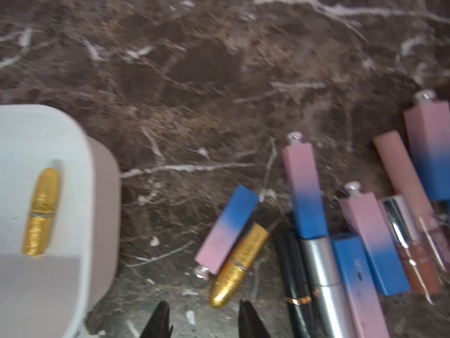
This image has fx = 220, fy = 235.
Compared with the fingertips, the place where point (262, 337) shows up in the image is lower.
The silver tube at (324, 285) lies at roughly 7 inches from the camera.
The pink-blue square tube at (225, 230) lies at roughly 7 inches from the camera.
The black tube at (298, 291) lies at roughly 7 inches from the camera.
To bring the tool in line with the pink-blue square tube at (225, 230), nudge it right.
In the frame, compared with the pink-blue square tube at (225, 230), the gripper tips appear lower.
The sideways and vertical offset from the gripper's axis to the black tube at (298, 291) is 3 inches to the right and 3 inches down.
